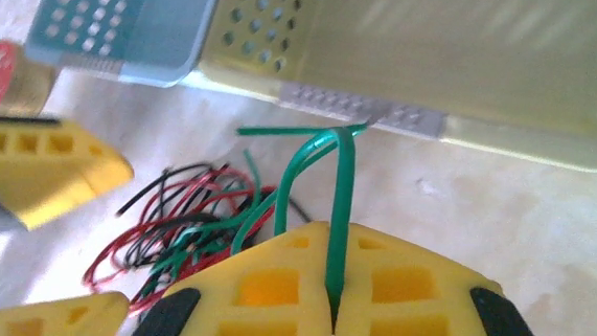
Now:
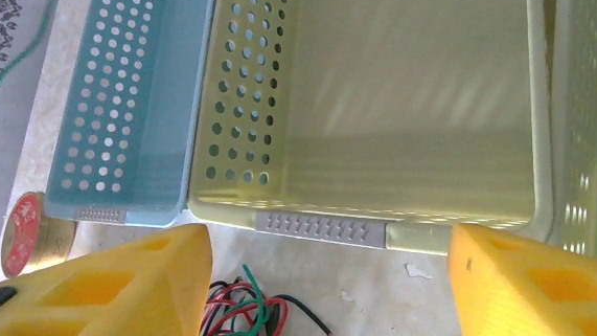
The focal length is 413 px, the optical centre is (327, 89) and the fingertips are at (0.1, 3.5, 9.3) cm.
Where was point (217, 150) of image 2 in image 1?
[239, 17]
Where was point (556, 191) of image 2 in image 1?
out of view
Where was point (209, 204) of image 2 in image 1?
[224, 68]
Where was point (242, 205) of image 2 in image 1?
[261, 76]
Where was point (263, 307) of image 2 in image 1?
[258, 194]
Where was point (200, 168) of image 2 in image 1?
[218, 30]
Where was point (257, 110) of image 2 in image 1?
out of view
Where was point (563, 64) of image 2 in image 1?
out of view
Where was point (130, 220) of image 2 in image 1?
[126, 72]
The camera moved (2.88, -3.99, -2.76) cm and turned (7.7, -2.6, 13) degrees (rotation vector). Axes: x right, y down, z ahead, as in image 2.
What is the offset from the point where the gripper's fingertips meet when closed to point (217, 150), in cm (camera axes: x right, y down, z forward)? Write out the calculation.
Same point in image 1: (239, 17)
Lens distortion: small
Without the rotation = (239, 17) rotated by (-7.7, 2.6, -13) degrees = (252, 92)
Parallax in y = 92 - 150 = -58 px
Pixels from centre = 92 - 89 = 3 px
Depth = (focal length * move down - pixels from centre * move ahead) / parallax = (413 * (-3.99) - 3 * (-2.76)) / (-58) = (-1647.87 - (-8.28)) / (-58) = -1639.59 / (-58) = 28.3 cm
Right of the camera = (x - centre x) * depth / focal length = (217 - 327) * 28.3 / 413 = -7.5 cm
Down from the camera = (y - centre y) * depth / focal length = (150 - 89) * 28.3 / 413 = 4.2 cm
Offset = (right, down, depth) - fingertips = (-7.5, 4.2, 28.3) - (0.1, 3.5, 9.3) = (-7.6, 0.7, 19.0) cm
Would the fingertips close on that exact spot? no
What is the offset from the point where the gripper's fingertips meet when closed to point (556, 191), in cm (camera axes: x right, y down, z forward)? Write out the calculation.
Same point in image 1: out of view, so can't triangulate
Estimated depth ≈ 14.6 cm
Right of the camera = (x - centre x) * depth / focal length = (556 - 327) * 14.6 / 413 = 8.1 cm
Down from the camera = (y - centre y) * depth / focal length = (191 - 89) * 14.6 / 413 = 3.6 cm
Offset = (right, down, depth) - fingertips = (8.1, 3.6, 14.6) - (0.1, 3.5, 9.3) = (8.0, 0.1, 5.3) cm
Would the fingertips close on that exact spot? no
